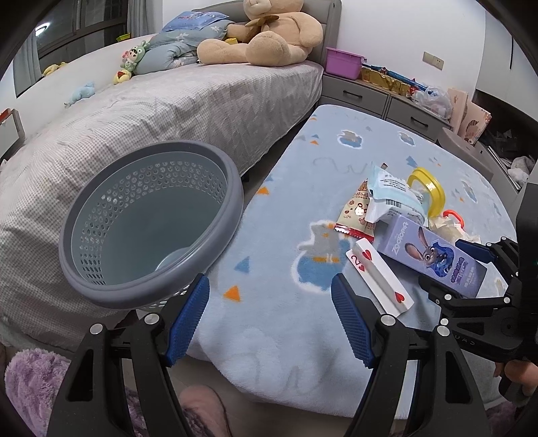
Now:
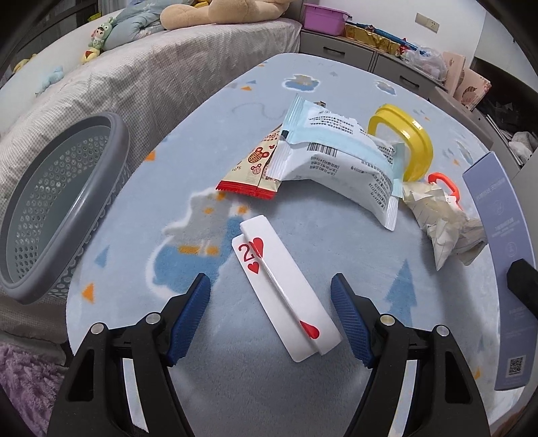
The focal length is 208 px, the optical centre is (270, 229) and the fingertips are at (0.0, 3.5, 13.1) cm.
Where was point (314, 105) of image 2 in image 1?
[380, 169]
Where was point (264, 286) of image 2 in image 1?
[369, 278]
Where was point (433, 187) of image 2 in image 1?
[446, 219]
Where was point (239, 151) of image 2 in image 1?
[332, 198]
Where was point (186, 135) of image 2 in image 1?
[287, 179]
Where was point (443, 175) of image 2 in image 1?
[452, 211]
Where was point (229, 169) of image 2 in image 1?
[338, 214]
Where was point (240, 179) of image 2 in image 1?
[353, 225]
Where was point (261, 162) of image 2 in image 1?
[360, 211]
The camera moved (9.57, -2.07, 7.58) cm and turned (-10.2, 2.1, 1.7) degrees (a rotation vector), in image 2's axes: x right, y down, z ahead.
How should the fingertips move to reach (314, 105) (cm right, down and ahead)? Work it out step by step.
In image 1: (380, 169)
Lens distortion: too large to triangulate
Depth ~ 13.9 cm
Right of the camera ~ 3.5 cm
Down from the camera ~ -9.7 cm
From the fingertips = (right, down, depth) - fingertips = (3.5, -9.7, 13.9) - (0.0, 3.5, 13.1) = (3.5, -13.2, 0.8) cm
Would the fingertips close on that exact spot? no
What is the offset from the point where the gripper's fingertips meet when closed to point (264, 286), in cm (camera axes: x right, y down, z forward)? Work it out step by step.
In image 1: (369, 278)
Lens distortion: too large to triangulate
Depth ~ 11.9 cm
Right of the camera = (x - centre x) * depth / focal length = (264 - 270) * 11.9 / 208 = -0.3 cm
Down from the camera = (y - centre y) * depth / focal length = (286 - 229) * 11.9 / 208 = 3.3 cm
From the fingertips = (right, down, depth) - fingertips = (-0.3, 3.3, 11.9) - (0.0, 3.5, 13.1) = (-0.3, -0.2, -1.2) cm
Would the fingertips close on that exact spot? yes
